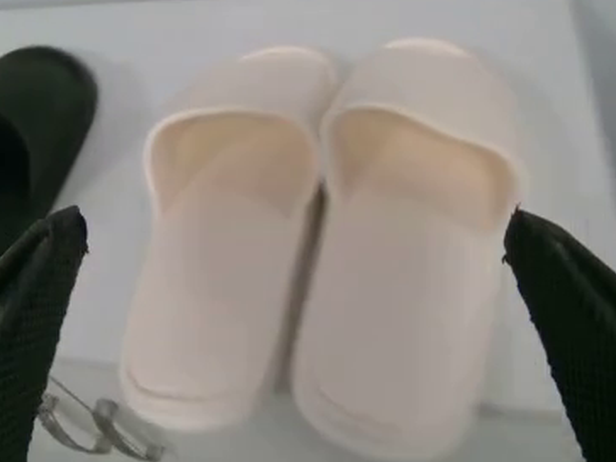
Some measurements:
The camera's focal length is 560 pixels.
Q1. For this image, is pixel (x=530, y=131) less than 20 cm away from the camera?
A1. No

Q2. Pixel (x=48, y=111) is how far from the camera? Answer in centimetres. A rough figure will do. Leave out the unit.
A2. 34

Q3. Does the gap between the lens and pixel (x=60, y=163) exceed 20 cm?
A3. Yes

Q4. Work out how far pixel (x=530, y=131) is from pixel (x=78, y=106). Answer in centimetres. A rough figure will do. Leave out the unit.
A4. 29

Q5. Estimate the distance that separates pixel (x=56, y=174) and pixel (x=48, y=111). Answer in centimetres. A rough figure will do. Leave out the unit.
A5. 4

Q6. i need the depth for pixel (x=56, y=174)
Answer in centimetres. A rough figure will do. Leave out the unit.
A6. 35

